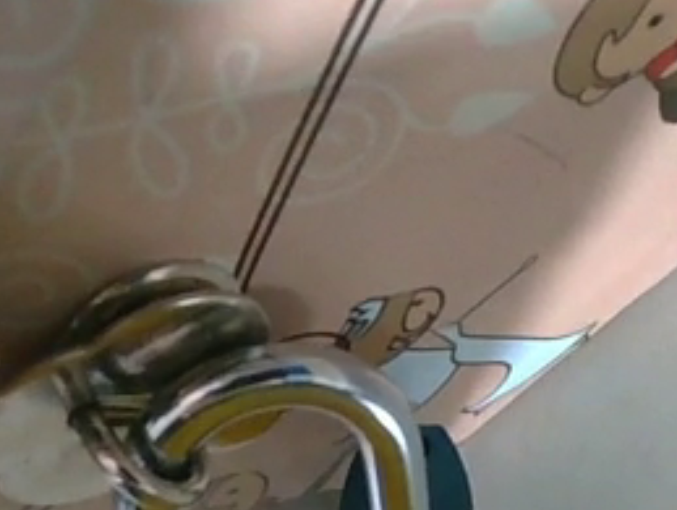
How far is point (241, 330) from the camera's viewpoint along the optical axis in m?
0.069

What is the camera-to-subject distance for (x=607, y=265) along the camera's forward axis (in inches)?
3.60

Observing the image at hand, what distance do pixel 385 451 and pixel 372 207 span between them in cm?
1.7

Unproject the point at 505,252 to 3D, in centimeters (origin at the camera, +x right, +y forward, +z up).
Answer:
(1.3, 8.2, 0.0)

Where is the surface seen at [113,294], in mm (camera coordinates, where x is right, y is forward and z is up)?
(-14, 66, -3)

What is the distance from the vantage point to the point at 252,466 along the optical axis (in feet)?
0.322

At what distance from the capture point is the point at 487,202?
0.075 m

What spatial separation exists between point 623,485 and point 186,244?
5.7 centimetres

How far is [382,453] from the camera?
2.86 inches

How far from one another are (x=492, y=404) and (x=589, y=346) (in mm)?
12

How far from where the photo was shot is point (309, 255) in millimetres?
72

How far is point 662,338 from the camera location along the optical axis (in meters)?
0.099

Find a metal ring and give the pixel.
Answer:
(160,346)

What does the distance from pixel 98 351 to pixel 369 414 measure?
0.019 meters

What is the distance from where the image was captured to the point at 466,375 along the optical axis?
99 millimetres
